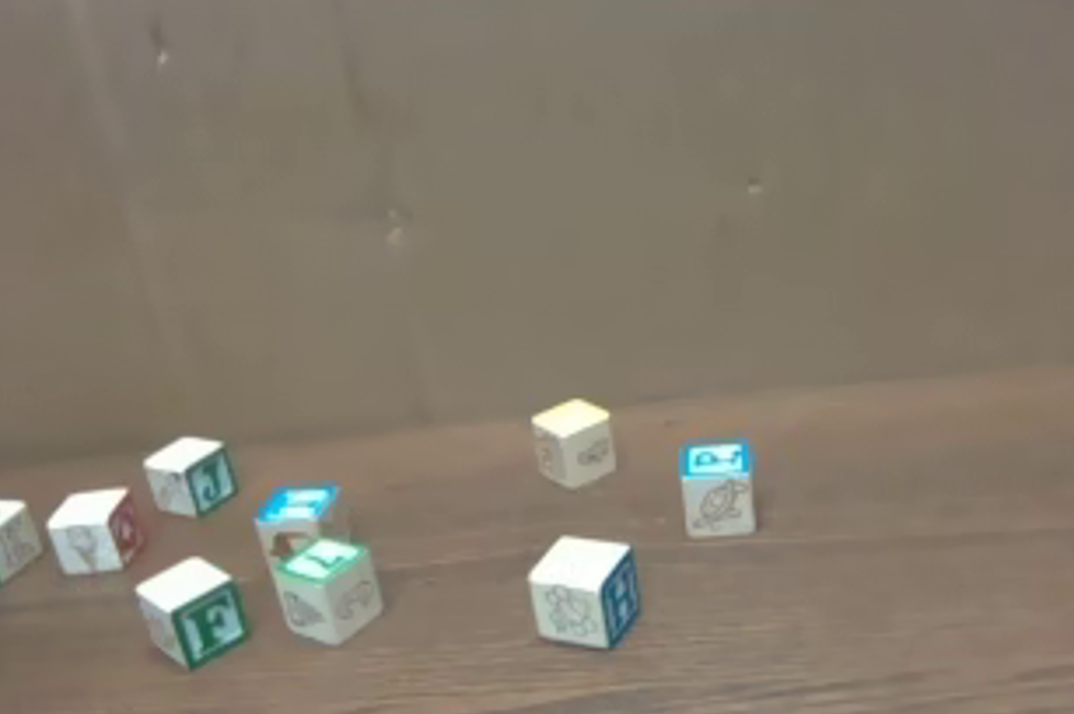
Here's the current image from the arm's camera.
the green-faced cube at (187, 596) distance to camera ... 45.6 cm
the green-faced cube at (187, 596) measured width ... 3.7 cm
